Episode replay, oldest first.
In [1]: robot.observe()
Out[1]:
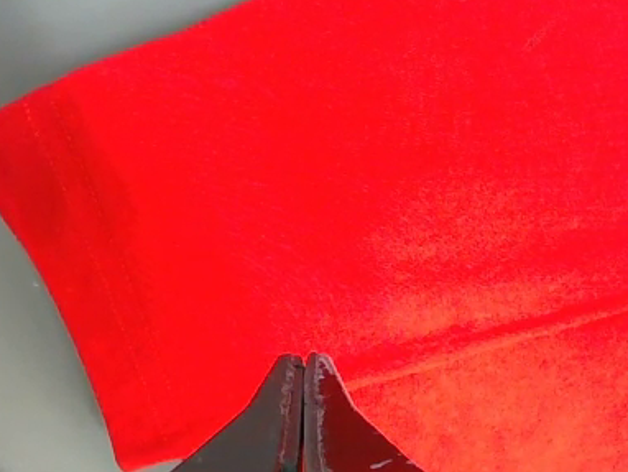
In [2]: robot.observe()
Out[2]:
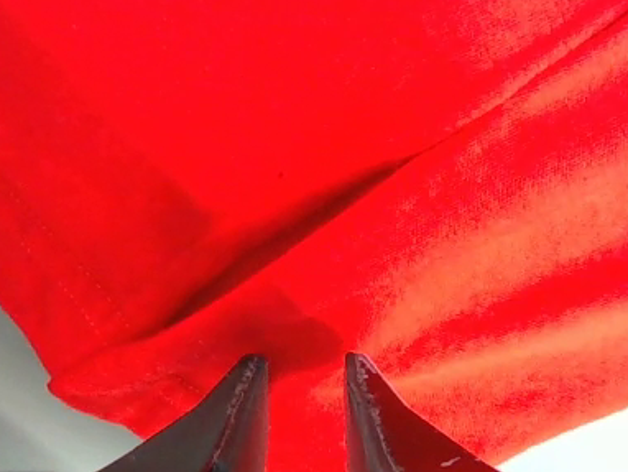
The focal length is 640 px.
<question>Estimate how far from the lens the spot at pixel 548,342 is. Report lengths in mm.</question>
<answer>167</answer>
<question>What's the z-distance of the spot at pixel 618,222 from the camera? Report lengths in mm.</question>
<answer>157</answer>
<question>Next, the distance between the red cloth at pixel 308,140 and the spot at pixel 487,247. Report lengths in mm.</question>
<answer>50</answer>
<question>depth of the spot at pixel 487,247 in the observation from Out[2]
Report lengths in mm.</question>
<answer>154</answer>
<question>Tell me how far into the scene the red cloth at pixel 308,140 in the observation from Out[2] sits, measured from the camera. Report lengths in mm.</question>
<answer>143</answer>
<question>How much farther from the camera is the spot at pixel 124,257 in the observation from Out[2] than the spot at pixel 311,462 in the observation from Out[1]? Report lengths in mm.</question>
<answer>74</answer>
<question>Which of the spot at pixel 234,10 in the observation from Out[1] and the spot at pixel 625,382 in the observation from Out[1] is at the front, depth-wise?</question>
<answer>spot at pixel 234,10 in the observation from Out[1]</answer>
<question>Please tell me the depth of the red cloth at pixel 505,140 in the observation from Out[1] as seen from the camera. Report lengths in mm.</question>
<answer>174</answer>
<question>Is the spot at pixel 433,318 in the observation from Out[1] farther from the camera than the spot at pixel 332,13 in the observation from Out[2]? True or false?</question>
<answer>True.</answer>
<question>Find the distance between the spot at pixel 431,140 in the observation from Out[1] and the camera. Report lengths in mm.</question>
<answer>173</answer>
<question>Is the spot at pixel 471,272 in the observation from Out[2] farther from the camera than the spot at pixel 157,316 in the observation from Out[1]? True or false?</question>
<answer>False.</answer>
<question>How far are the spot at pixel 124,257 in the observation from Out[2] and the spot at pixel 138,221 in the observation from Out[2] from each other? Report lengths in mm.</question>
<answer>11</answer>
